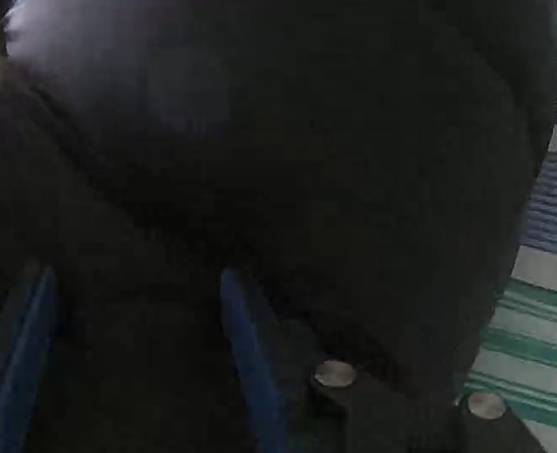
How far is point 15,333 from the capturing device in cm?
8.2

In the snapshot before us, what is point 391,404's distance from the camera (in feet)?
0.26

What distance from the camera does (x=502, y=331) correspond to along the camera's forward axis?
0.556ft

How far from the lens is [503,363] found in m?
0.16

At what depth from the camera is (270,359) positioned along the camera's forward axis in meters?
0.09

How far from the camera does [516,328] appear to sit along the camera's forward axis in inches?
6.69

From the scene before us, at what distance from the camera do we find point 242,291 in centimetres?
10.4

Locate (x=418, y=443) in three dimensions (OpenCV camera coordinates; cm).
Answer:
(2.3, 3.4, 7.5)

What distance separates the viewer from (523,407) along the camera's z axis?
0.15 meters

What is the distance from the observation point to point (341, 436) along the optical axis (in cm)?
7.3
